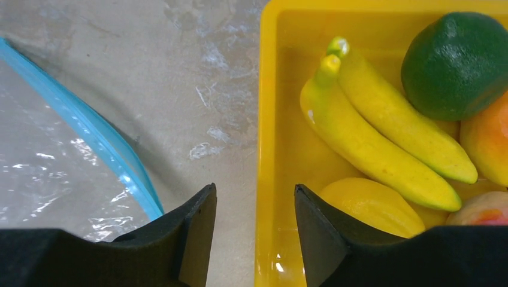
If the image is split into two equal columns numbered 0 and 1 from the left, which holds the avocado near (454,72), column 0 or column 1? Column 1
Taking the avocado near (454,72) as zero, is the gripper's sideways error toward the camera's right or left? Left
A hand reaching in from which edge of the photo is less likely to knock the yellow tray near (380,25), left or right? Left
